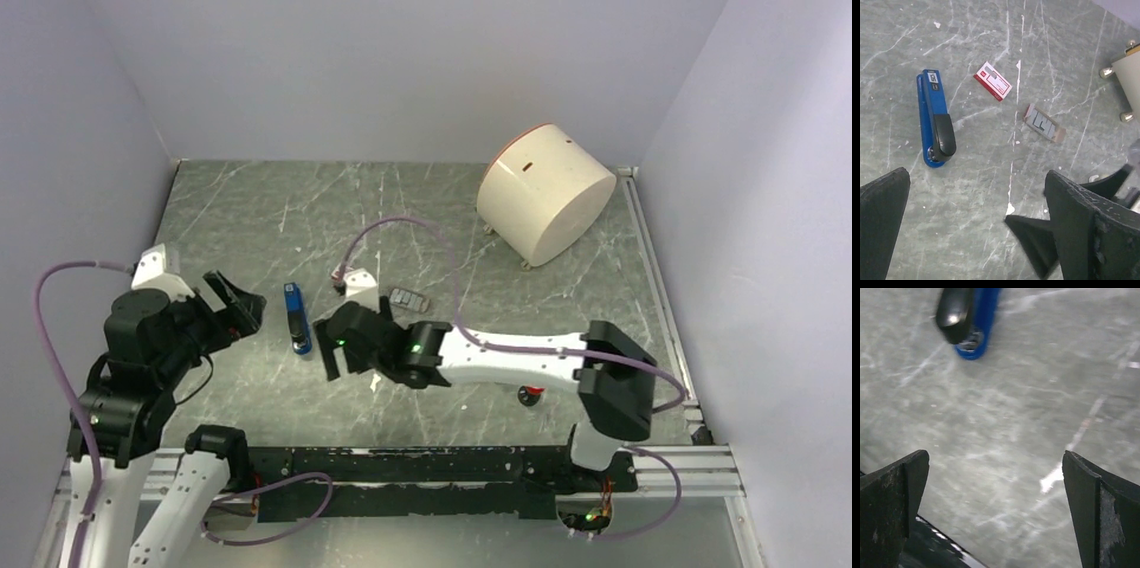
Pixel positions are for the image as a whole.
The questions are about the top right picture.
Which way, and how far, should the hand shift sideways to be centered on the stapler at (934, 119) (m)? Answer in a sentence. To line the gripper up with the stapler at (934, 119), it needs to move 0.069 m left.
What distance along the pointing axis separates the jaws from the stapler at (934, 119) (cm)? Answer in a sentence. The forward offset of the stapler at (934, 119) from the gripper's fingertips along the gripper's axis is 16.8 cm.
